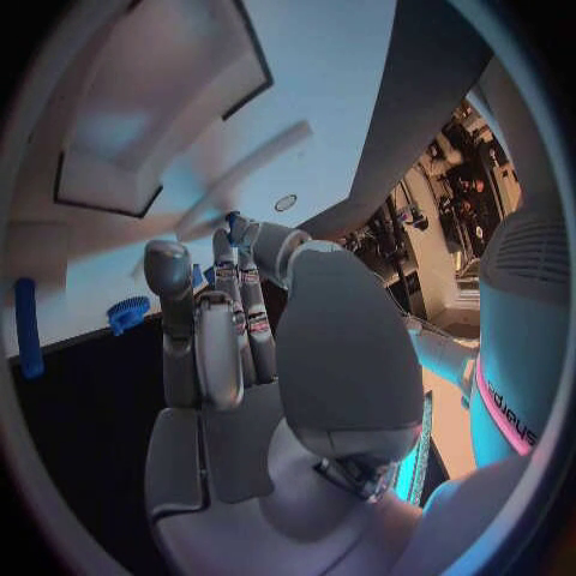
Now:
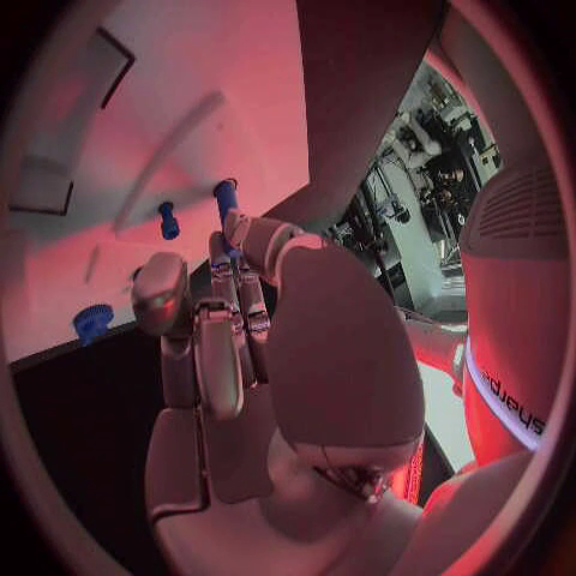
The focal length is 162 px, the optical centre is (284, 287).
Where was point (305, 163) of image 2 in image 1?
[350, 182]
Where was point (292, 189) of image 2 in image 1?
[333, 202]
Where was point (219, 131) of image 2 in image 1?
[296, 154]
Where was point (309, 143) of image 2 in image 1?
[358, 166]
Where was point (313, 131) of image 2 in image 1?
[364, 157]
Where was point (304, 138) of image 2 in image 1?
[356, 162]
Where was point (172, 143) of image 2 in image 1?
[255, 160]
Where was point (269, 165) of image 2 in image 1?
[323, 183]
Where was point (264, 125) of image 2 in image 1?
[331, 152]
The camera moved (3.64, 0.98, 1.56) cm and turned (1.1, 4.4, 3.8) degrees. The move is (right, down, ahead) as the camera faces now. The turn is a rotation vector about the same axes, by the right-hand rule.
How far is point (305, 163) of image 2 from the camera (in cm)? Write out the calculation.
Match in image 1: (350, 182)
Lens distortion: too large to triangulate
Depth ≈ 16.8 cm
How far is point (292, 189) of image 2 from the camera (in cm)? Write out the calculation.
Match in image 1: (333, 202)
Lens distortion: too large to triangulate
Depth ≈ 20.6 cm
